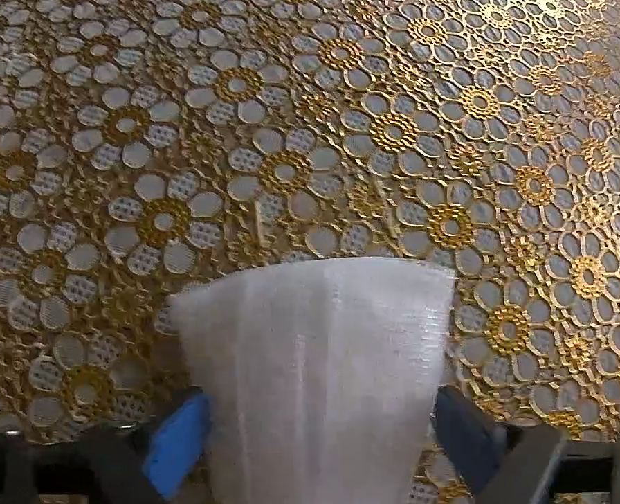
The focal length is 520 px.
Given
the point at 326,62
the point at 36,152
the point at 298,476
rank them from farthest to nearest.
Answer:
the point at 326,62, the point at 36,152, the point at 298,476

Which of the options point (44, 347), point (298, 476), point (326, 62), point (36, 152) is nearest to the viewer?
point (298, 476)

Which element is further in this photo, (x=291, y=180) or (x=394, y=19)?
(x=394, y=19)

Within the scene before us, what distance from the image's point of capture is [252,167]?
0.179 m

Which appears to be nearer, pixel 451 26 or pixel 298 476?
pixel 298 476

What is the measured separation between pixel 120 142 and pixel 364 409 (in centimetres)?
12.4

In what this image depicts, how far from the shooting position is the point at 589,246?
0.190 meters

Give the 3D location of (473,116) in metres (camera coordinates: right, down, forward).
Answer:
(0.067, -0.056, 0.203)

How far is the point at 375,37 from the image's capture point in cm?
21.0

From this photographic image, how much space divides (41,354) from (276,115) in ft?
0.387

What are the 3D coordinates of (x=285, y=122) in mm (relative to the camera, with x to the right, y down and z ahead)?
(-9, -48, 188)

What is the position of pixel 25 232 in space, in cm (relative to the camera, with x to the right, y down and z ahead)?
(-9.8, -0.8, 16.0)

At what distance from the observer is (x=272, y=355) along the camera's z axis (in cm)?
12.9

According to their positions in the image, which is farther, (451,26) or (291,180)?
(451,26)

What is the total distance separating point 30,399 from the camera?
141 millimetres

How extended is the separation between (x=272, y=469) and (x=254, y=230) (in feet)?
0.259

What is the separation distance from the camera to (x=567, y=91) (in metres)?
0.220

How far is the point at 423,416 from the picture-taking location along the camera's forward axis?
0.129 metres

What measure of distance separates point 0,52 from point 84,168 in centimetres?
8.0

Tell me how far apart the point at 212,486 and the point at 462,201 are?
0.131 m

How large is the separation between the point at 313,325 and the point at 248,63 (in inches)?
4.59

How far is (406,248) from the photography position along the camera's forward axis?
0.177 m

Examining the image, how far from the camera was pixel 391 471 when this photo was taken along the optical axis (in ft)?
0.414
